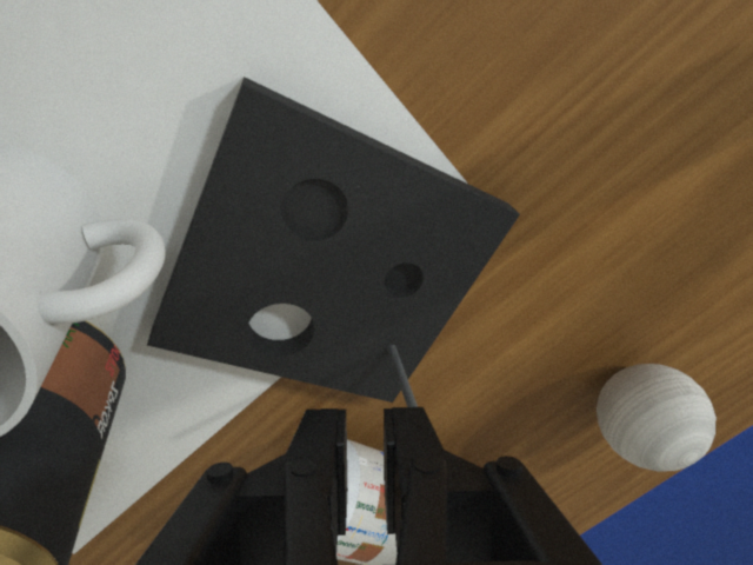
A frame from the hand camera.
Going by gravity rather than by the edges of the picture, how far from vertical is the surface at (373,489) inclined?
~26 deg.
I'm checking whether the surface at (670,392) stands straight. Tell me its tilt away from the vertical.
~15 deg.
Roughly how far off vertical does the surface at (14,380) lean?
~0 deg.
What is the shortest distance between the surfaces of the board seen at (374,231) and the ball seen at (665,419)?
~13 cm.
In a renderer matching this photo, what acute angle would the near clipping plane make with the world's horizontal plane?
~35 deg.
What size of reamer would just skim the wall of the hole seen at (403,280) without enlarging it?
~2 cm.
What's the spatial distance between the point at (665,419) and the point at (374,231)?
~21 cm.
